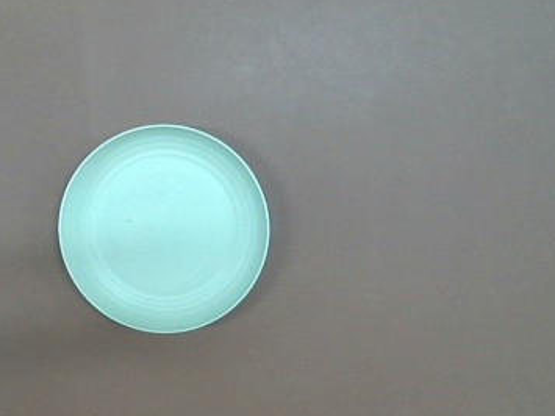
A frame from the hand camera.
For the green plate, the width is 22.3 cm.
